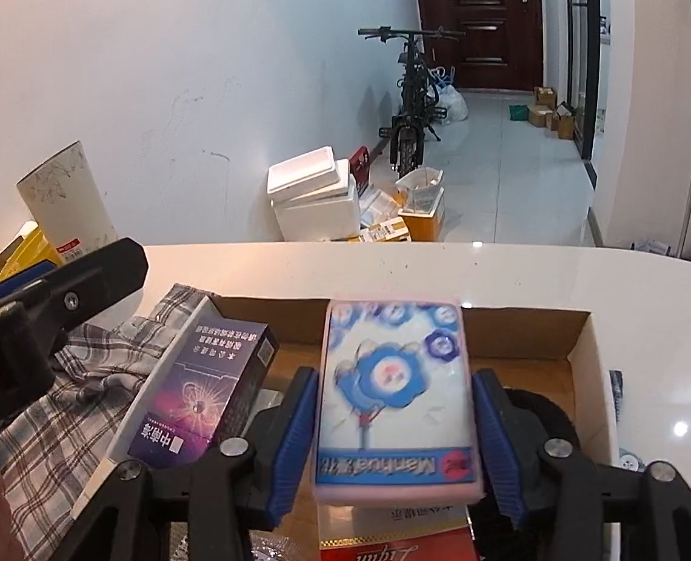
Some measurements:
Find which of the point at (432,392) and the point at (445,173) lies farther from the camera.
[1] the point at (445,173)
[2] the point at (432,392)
[1]
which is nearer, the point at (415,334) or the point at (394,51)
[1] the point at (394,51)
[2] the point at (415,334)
[2]
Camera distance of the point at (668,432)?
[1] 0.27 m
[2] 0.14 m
[2]
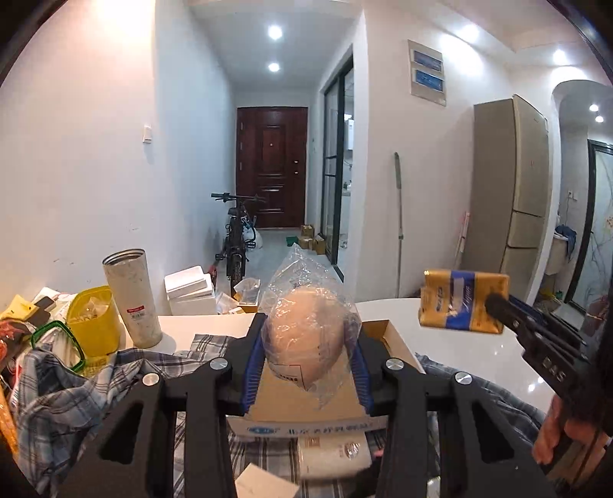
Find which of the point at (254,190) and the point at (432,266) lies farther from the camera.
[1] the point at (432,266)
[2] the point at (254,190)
[2]
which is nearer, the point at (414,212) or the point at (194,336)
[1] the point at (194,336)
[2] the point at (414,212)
[1]
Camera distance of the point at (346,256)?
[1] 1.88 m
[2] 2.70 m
[1]
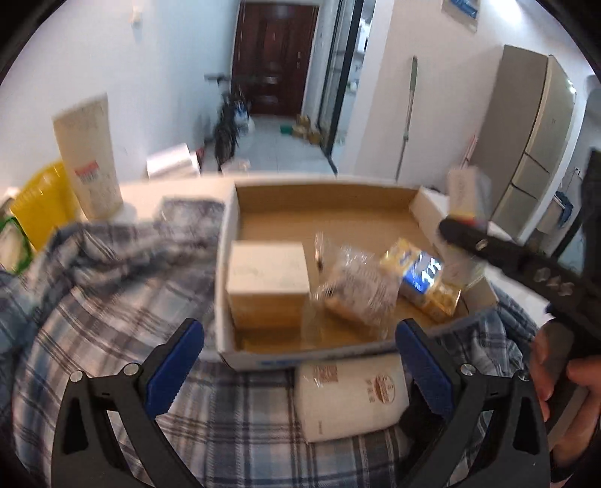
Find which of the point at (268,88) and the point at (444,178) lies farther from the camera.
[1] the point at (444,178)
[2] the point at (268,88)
[2]
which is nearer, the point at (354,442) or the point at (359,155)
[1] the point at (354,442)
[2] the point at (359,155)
[1]
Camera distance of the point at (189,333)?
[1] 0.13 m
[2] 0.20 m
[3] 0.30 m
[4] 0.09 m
[4]
